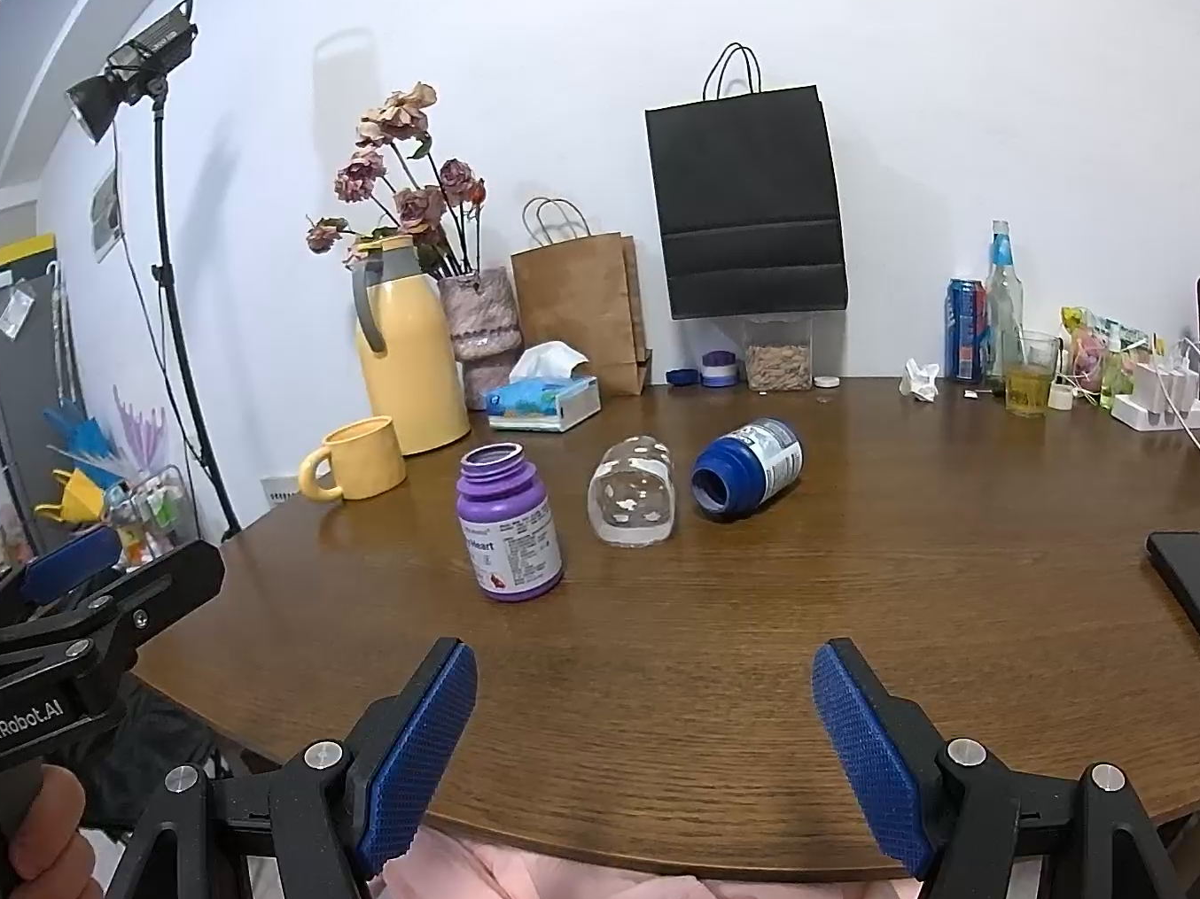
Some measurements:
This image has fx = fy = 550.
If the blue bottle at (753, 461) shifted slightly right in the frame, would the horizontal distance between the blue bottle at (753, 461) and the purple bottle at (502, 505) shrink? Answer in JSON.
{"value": "no"}

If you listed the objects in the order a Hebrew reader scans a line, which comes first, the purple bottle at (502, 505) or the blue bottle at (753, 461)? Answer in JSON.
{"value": "the blue bottle"}

